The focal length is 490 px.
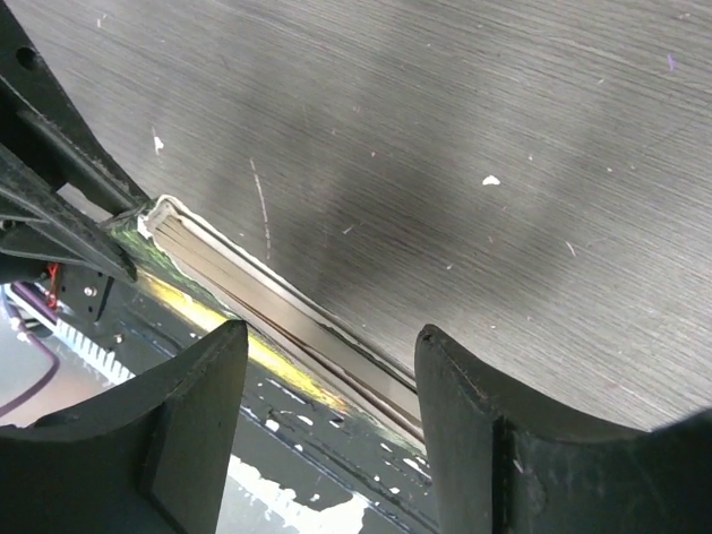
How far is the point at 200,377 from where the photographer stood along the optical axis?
0.10 metres

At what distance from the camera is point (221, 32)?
37.7 centimetres

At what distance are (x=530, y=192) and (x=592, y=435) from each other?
26.5 cm

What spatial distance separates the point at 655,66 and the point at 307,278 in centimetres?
25.9

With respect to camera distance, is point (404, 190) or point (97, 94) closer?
point (404, 190)

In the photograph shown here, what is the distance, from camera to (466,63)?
0.31m

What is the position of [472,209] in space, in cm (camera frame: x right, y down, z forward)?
(7.7, -3.8, 32.6)

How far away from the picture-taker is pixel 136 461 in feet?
0.22

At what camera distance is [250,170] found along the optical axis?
385 millimetres

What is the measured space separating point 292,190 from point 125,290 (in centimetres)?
20.3

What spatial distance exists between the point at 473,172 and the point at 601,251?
0.09 m

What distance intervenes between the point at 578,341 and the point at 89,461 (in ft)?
1.02

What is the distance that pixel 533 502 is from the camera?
0.06 metres

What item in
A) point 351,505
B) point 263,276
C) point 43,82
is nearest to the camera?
point 263,276

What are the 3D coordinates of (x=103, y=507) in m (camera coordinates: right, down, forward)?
(-0.032, 0.030, 0.059)

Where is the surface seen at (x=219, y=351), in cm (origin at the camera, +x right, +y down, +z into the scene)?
(-3.2, 2.0, 11.4)

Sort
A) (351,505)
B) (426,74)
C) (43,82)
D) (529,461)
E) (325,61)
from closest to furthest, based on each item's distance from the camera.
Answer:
(529,461), (43,82), (426,74), (325,61), (351,505)

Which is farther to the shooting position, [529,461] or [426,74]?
[426,74]

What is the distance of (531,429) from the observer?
0.227ft

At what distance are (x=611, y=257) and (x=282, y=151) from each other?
0.24 metres

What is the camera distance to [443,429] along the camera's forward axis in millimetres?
111

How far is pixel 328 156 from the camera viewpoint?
14.13 inches

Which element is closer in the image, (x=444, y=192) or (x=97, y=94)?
(x=444, y=192)
